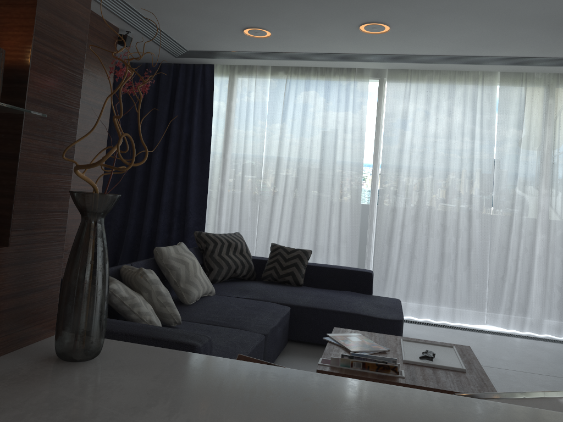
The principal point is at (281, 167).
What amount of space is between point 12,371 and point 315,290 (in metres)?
3.51

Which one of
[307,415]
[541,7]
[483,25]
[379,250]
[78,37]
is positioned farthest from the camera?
[379,250]

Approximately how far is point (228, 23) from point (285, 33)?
511 millimetres

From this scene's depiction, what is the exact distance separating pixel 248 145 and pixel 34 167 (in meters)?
4.45

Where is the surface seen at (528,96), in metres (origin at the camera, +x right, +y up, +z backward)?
(2.48, 0.71, -4.87)

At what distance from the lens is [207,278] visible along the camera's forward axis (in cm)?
369

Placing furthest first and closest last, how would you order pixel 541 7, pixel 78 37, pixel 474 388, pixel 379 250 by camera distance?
1. pixel 379 250
2. pixel 541 7
3. pixel 474 388
4. pixel 78 37

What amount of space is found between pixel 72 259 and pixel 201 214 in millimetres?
1745

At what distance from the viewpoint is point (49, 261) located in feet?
3.58

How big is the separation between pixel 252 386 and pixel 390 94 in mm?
4543

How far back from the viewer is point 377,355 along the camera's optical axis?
8.29 feet

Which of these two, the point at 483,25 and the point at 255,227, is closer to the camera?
the point at 483,25

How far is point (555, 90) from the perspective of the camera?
481cm

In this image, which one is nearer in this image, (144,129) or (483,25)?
(483,25)

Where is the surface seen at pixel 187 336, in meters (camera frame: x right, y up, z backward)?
(-0.40, -0.71, -2.05)

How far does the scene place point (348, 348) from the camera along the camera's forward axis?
2.57 meters

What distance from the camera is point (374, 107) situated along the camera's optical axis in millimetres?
5317

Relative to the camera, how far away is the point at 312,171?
5.31 meters

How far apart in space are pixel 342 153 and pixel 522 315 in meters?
2.36

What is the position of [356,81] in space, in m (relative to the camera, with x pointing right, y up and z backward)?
(0.82, 0.94, -5.28)

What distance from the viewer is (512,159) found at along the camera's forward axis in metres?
4.84

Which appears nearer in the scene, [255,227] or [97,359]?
[97,359]

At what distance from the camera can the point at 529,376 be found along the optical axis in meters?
3.45
